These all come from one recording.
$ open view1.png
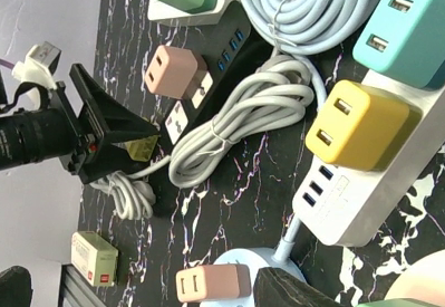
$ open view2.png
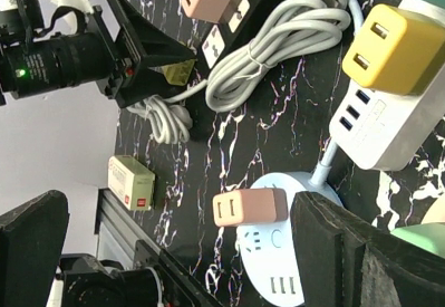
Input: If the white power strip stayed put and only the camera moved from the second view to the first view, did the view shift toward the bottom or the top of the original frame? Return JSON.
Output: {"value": "the top"}
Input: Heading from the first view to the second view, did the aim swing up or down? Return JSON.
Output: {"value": "down"}
